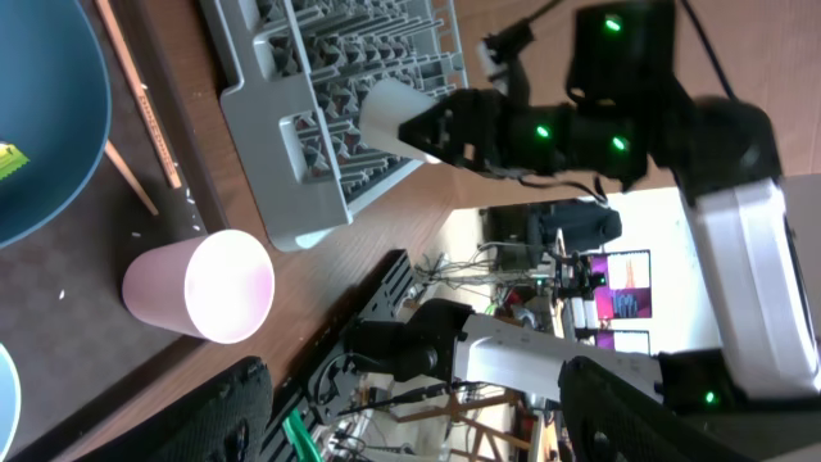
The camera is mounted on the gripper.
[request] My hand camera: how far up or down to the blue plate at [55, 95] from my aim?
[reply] To line the gripper up with the blue plate at [55, 95] in its own frame, it must move 36 millimetres up.
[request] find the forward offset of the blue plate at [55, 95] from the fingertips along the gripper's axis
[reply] The forward distance from the fingertips along the gripper's axis to the blue plate at [55, 95] is 188 millimetres.
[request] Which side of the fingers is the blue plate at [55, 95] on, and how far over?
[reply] The sideways correction needed to align the end effector with the blue plate at [55, 95] is 216 millimetres to the left.
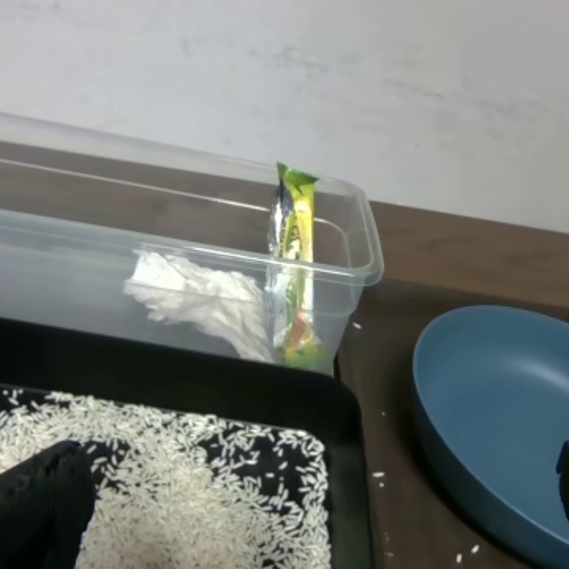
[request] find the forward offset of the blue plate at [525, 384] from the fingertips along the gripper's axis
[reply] The forward distance from the fingertips along the gripper's axis to the blue plate is 239 millimetres.
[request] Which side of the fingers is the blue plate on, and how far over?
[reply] The sideways correction needed to align the end effector with the blue plate is 150 millimetres to the right.
